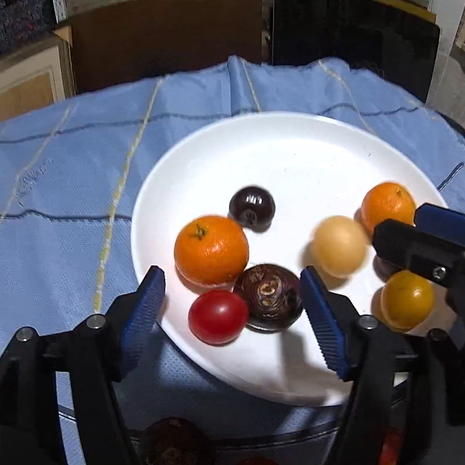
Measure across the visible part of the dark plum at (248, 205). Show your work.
Actual span ≈ 3.3 cm
Opposite edges: (231, 198), (273, 216)
Span in the image = √((273 - 231)² + (216 - 198)²) = 46 px
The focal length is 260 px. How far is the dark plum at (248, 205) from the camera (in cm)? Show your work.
Depth = focal length · actual span / span in the image = 260 · 3.3 / 46 = 18.7 cm
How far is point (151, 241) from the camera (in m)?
0.164
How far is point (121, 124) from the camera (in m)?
0.317
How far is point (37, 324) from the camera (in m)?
0.142
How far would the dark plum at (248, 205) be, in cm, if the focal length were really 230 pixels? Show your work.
Depth = focal length · actual span / span in the image = 230 · 3.3 / 46 = 16.5 cm
